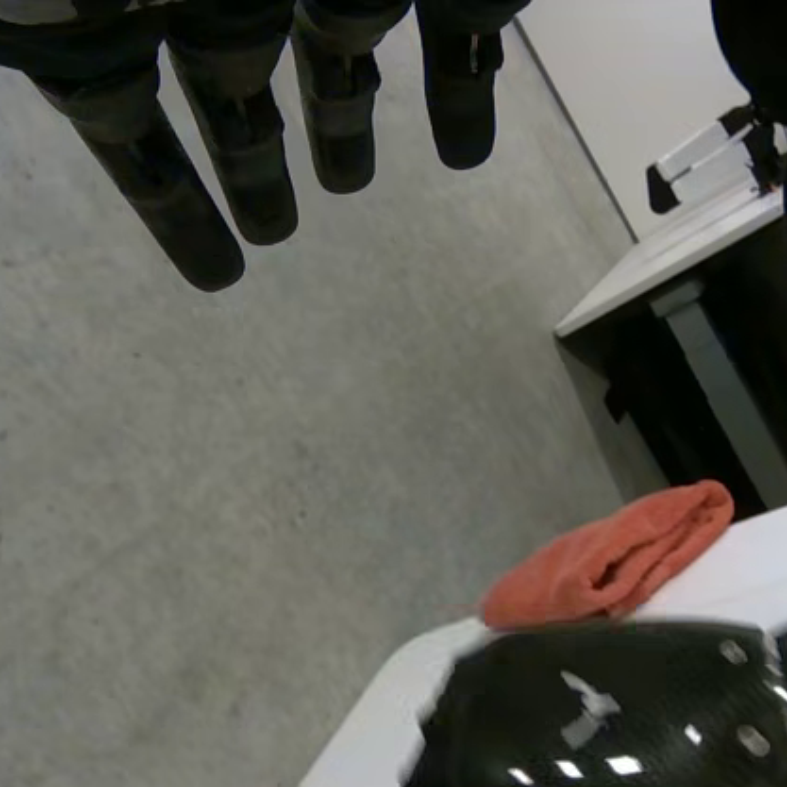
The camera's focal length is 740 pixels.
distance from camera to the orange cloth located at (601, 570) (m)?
0.670 metres
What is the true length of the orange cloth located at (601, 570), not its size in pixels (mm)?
277 millimetres
